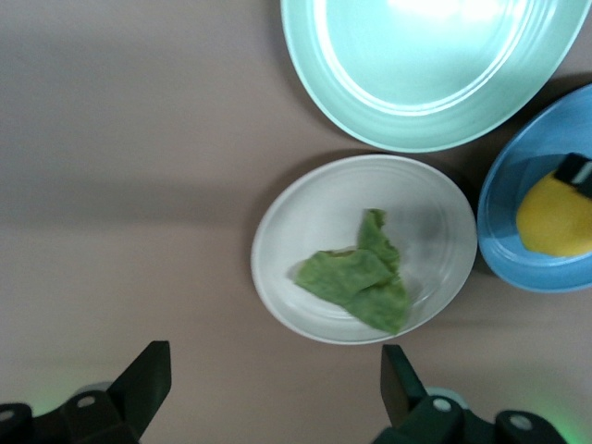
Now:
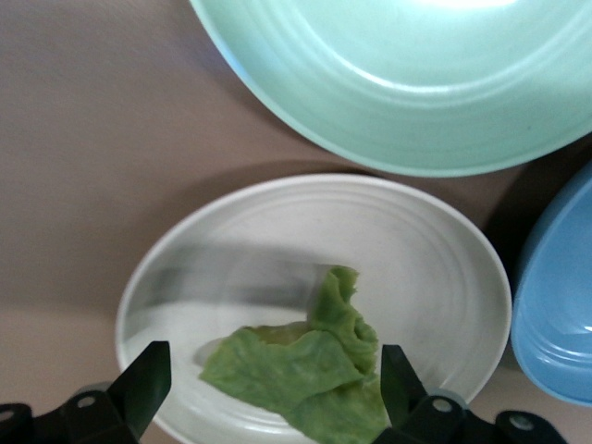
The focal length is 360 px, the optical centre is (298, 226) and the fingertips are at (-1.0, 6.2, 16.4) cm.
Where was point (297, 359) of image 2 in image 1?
[352, 266]
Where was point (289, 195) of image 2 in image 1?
[344, 169]
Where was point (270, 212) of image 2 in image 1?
[333, 179]
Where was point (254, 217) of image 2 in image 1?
[324, 183]
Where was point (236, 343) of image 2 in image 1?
[314, 262]
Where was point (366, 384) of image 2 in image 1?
[394, 283]
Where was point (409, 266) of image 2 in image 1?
[415, 206]
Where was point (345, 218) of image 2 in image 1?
[376, 180]
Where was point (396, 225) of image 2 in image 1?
[406, 182]
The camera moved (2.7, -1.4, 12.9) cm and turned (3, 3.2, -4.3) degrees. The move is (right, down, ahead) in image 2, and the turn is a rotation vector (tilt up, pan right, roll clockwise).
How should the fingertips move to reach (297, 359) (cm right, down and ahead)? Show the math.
Match in image 1: (352, 266)
Lens distortion: small
Without the rotation = (352, 266) rotated by (-3, -3.2, 4.3) degrees = (328, 288)
Disparity in y = 288 - 359 = -71 px
Pixels from centre = 288 - 226 = 62 px
Depth = (focal length × move down - pixels from centre × move ahead) / disparity = (360 × (-1.4) - 62 × 12.9) / (-71) = (-504 - 799.8) / (-71) = -1303.8 / (-71) = 18.4 cm
Right of the camera = (x - centre x) × depth / focal length = (297 - 298) × 18.4 / 360 = -0.1 cm
Down from the camera = (y - centre y) × depth / focal length = (359 - 226) × 18.4 / 360 = 6.8 cm
Offset = (right, down, depth) - fingertips = (-0.1, 6.8, 18.4) - (-1.0, 6.2, 16.4) = (0.9, 0.6, 2.0) cm
Would the fingertips close on that exact spot? no
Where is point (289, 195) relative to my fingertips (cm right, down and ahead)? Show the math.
Match in image 1: (344, 169)
Lens distortion: small
Without the rotation = (344, 169) rotated by (-3, -3.2, 4.3) degrees = (327, 191)
Disparity in x = 327 - 289 = 38 px
Pixels from centre = 327 - 298 = 29 px
Depth = (focal length × move right - pixels from centre × move ahead) / disparity = (360 × 2.7 - 29 × 12.9) / 38 = (972 - 374.1) / 38 = 597.9 / 38 = 15.7 cm
Right of the camera = (x - centre x) × depth / focal length = (289 - 298) × 15.7 / 360 = -0.4 cm
Down from the camera = (y - centre y) × depth / focal length = (195 - 226) × 15.7 / 360 = -1.4 cm
Offset = (right, down, depth) - fingertips = (-0.4, -1.4, 15.7) - (-1.0, 6.2, 16.4) = (0.6, -7.6, -0.7) cm
Would the fingertips close on that exact spot? no
